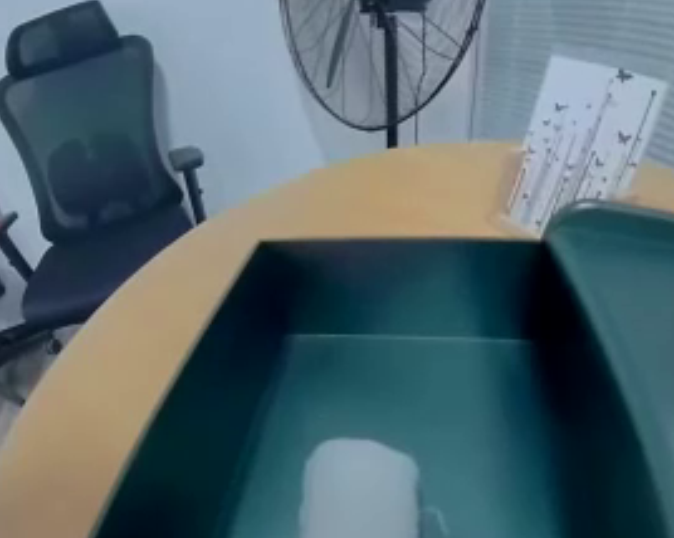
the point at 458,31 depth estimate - 0.722m
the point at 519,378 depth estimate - 0.156m
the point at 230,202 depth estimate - 1.555m
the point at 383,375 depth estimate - 0.168m
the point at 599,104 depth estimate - 0.221m
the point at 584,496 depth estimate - 0.090m
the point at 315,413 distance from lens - 0.156m
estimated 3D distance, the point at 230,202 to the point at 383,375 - 1.496m
